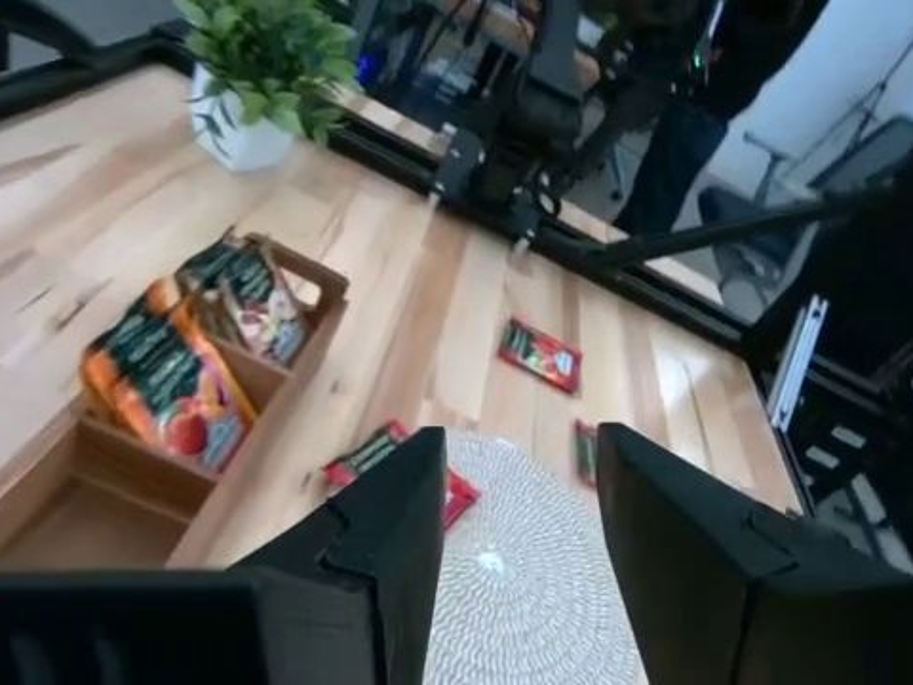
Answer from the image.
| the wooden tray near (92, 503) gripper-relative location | 182 mm left, 104 mm down, 139 mm forward. |
